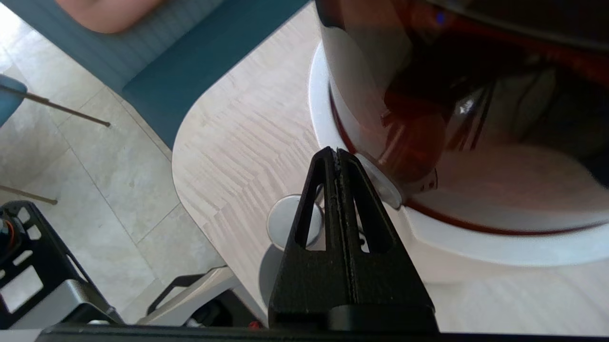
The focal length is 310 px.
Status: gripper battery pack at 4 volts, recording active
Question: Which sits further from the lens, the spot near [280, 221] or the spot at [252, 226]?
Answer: spot at [252, 226]

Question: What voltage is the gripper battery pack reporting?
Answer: The gripper battery pack is reporting 4 volts.

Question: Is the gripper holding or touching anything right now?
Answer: Its black fingers are closed together and don't seem to be holding anything, though they may be touching the shiny object in front of them.

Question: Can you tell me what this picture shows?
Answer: A black gripper reaches over a pale wood-grain table towards a large, shiny dark red object with a white base, with blue seating and a tiled floor beyond.

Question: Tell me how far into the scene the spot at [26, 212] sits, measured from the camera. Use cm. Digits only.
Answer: 56.0

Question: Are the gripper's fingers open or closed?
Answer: The fingers are closed, with their tips together.

